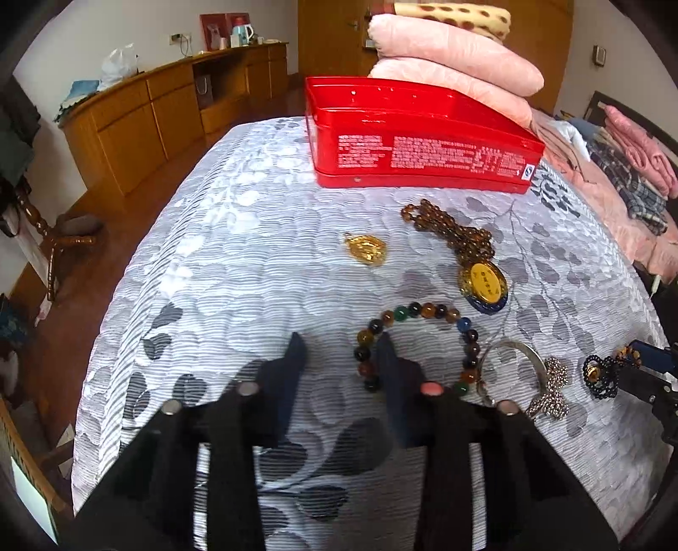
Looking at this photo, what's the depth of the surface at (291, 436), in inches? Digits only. 3.8
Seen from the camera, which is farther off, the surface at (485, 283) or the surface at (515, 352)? surface at (485, 283)
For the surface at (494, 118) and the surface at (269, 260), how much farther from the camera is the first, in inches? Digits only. 3.9
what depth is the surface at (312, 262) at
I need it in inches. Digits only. 6.3
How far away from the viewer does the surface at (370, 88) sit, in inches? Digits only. 12.5
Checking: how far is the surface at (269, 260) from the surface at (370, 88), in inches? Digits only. 13.1
